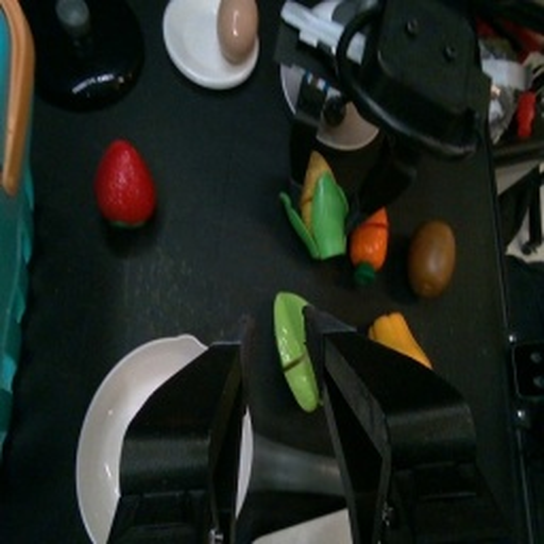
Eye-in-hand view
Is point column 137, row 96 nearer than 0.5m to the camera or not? yes
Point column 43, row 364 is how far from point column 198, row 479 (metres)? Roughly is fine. 0.24m
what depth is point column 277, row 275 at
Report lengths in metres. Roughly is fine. 0.31m
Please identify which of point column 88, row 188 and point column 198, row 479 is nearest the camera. point column 198, row 479
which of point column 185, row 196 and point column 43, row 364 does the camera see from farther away point column 185, row 196
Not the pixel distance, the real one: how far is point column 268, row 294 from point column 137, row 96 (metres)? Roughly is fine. 0.19m
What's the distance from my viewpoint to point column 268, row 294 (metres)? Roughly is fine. 0.31m
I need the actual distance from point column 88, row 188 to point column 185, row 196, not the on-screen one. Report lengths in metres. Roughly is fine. 0.08m
